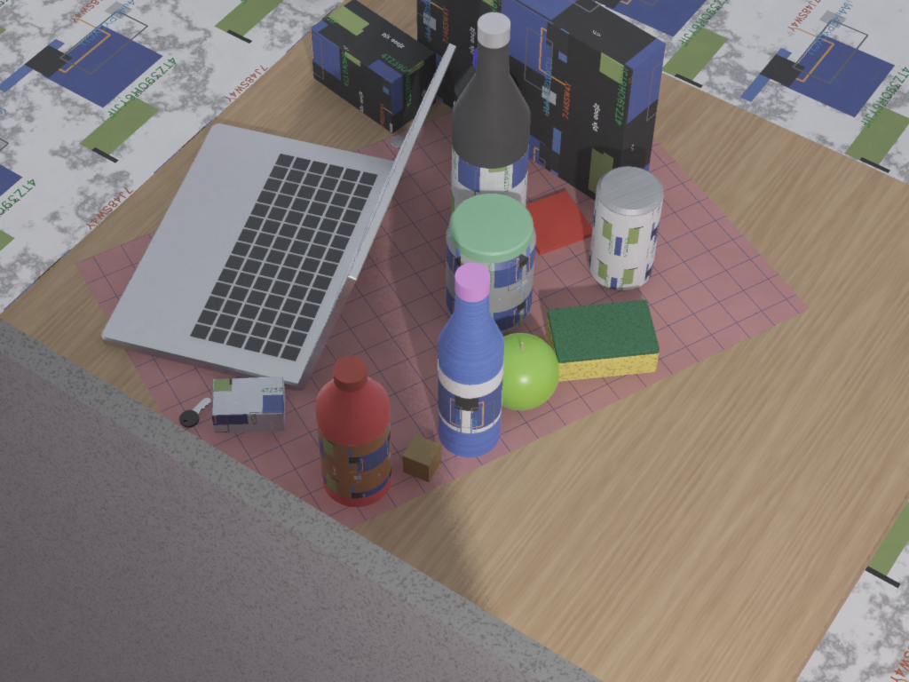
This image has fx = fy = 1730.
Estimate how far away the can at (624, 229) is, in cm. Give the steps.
Real size ≈ 13.0 cm
Edge pixels: (617, 289), (633, 167)
Size in the image = sqrt((633 - 617)^2 + (289 - 167)^2) = 123 px
Distance = focal length * real size / size in the image = 1730 * 13.0 / 123 = 182.8 cm
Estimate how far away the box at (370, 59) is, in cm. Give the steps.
Real size ≈ 10.0 cm
Edge pixels: (344, 99), (393, 25)
Size in the image = sqrt((393 - 344)^2 + (99 - 25)^2) = 89 px
Distance = focal length * real size / size in the image = 1730 * 10.0 / 89 = 194.4 cm
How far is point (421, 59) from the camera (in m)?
1.880
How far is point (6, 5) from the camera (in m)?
3.175
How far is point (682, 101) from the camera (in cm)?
195.1
